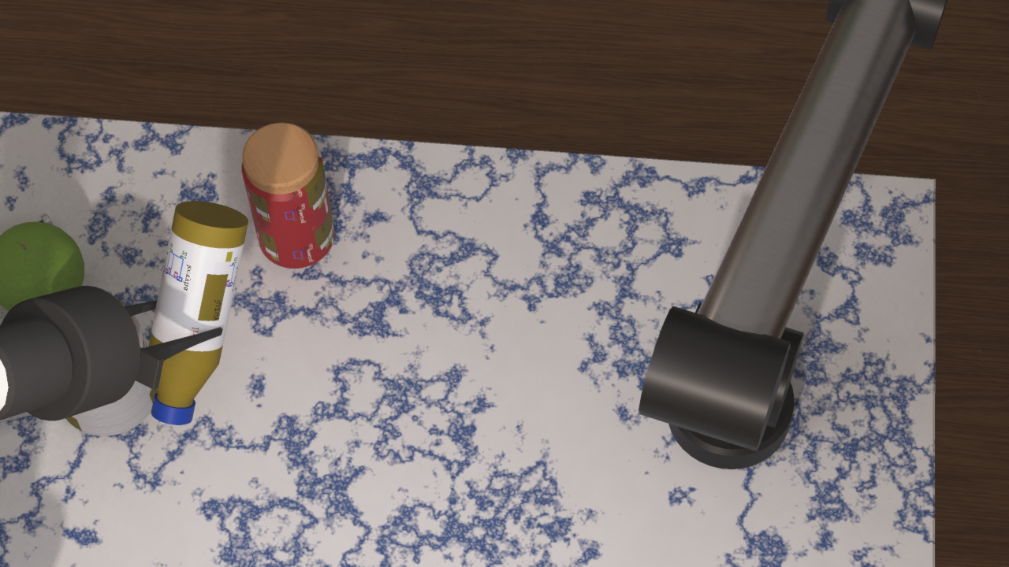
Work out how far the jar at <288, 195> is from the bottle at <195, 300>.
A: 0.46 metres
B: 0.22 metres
B
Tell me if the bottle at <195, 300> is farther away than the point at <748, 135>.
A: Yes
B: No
B
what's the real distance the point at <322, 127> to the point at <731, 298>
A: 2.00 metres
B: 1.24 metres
B
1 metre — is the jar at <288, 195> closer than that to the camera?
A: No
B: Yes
A
